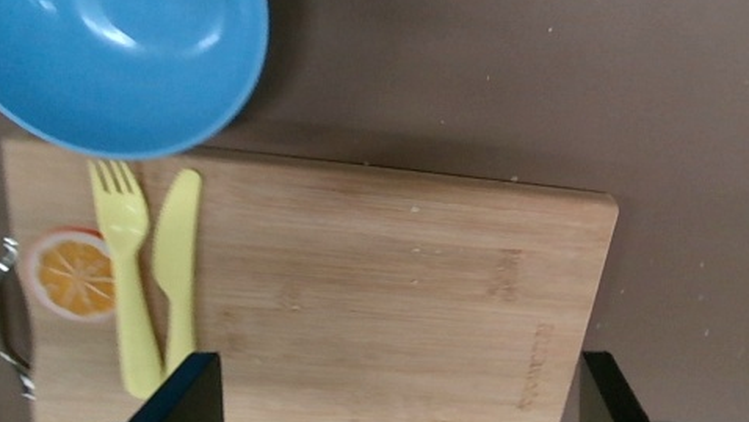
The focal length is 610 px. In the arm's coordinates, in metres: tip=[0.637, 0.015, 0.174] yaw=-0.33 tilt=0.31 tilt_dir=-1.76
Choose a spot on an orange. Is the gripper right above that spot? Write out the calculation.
Orange: pixel (68, 265)
Spot straight below the gripper: (405, 122)
Error right in the image ≈ -0.187 m
Error up in the image ≈ -0.069 m
Image right, in the arm's axes = (cos(yaw), sin(yaw)) = (cos(-0.33), sin(-0.33)) = (0.946, -0.324)
Image up, in the arm's axes = (-sin(yaw), cos(yaw)) = (0.324, 0.946)
Move = error right × image right + error up × image up = -0.187 × (0.946, -0.324) + (-0.069) × (0.324, 0.946) = (-0.199, -0.005) m
Goal = tip + move = (0.637, 0.015) + (-0.199, -0.005) = (0.438, 0.010) m
Distance to move = √((-0.199)² + (-0.005)²) = 0.199 m
Lined up (within 0.02 m)? 0.199 ≥ 0.02, so no
